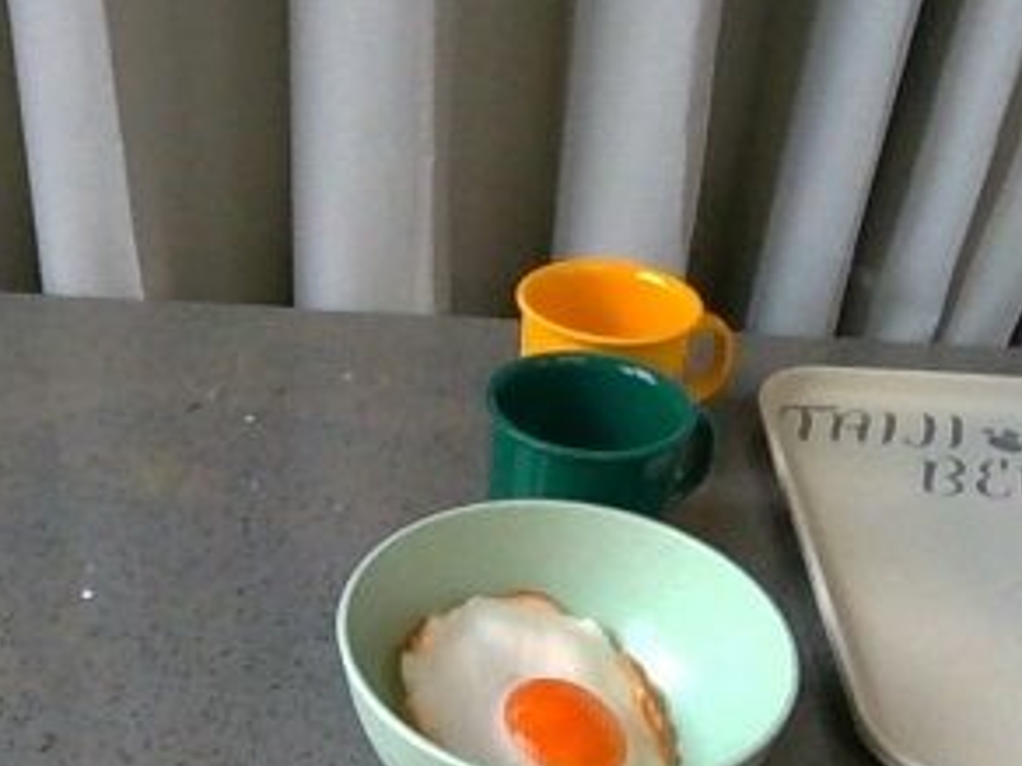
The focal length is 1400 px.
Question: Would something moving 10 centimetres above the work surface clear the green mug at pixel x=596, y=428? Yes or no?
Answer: yes

